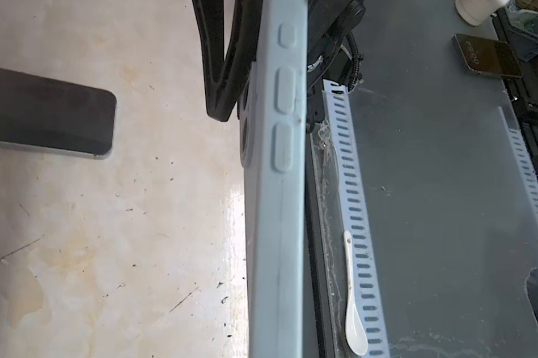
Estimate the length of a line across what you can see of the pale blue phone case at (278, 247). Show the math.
True size: about 1.2 cm
Edges: (246, 247), (303, 248)
Size in pixels = sqrt((303 - 246)^2 + (248 - 247)^2) = 57 px
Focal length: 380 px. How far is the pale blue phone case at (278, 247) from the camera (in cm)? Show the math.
Distance from the camera = focal length * true size / size in pixels = 380 * 1.2 / 57 = 8.0 cm
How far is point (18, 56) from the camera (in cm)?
37.3
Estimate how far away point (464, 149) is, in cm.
60.1
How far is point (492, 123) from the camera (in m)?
0.663
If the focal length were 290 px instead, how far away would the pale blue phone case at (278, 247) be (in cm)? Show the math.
Distance from the camera = focal length * true size / size in pixels = 290 * 1.2 / 57 = 6.1 cm
